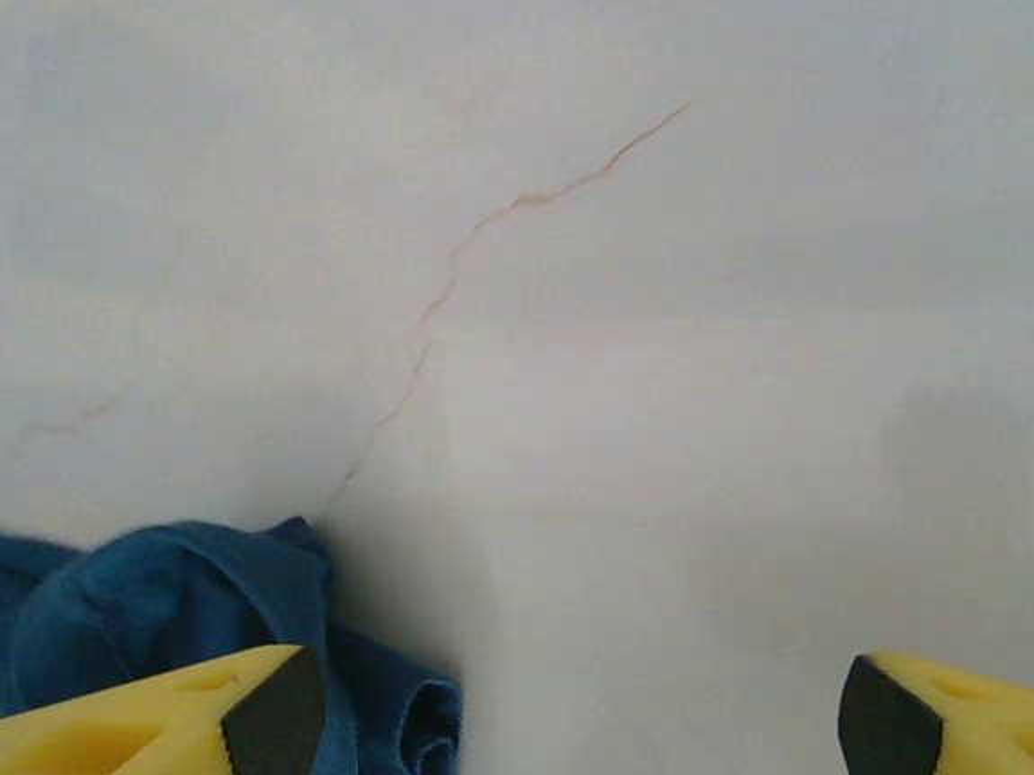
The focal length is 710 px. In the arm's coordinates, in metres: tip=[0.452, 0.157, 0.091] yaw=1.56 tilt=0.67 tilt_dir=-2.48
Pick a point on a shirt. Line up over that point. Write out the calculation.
Shirt: pixel (180, 610)
Spot straight below the gripper: (725, 589)
Gap right in the image ~ -0.134 m
Gap up in the image ~ -0.010 m
Image right, in the arm's axes = (cos(yaw), sin(yaw)) = (cos(1.56), sin(1.56)) = (0.011, 1.000)
Image up, in the arm's axes = (-sin(yaw), cos(yaw)) = (-1.000, 0.011)
Move = gap right * image right + gap up * image up = -0.134 * (0.011, 1.000) + (-0.010) * (-1.000, 0.011) = (0.009, -0.134) m
Target = tip + move = (0.452, 0.157) + (0.009, -0.134) = (0.461, 0.023) m
Length of the move = sqrt(0.009**2 + (-0.134)**2) = 0.134 m
Already lined up (within 0.02 m)? 0.134 >= 0.02, so no
